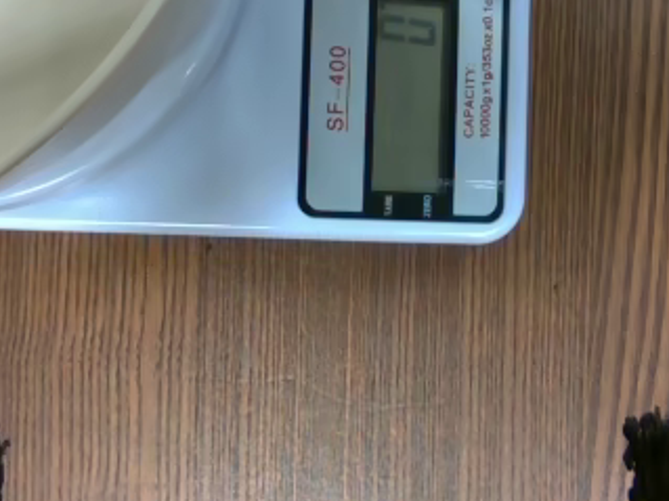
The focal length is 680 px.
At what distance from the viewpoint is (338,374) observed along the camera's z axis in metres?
0.202

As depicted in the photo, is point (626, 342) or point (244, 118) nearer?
point (244, 118)

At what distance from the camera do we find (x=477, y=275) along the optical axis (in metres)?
0.201

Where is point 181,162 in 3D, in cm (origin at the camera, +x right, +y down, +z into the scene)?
(-3.9, -2.3, 17.4)

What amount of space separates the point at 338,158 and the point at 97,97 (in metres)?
0.089

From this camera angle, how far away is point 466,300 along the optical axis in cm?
20.1

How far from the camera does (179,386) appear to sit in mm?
202

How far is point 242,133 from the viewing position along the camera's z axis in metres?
0.174

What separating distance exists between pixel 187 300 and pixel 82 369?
0.037 metres

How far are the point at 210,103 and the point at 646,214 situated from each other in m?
0.130

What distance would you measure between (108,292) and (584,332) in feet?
0.460

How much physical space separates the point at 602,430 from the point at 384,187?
9.9 centimetres

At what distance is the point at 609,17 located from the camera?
0.196 meters

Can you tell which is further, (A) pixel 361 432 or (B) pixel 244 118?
(A) pixel 361 432

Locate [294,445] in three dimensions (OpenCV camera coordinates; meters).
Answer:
(-0.012, 0.057, 0.203)

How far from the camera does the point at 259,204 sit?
17.6cm

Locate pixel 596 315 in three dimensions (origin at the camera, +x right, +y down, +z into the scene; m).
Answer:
(0.077, 0.019, 0.202)

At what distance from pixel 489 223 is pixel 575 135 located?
0.043 metres

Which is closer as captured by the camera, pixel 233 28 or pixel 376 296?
pixel 233 28

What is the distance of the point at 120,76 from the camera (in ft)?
0.318

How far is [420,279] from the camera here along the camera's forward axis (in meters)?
0.200
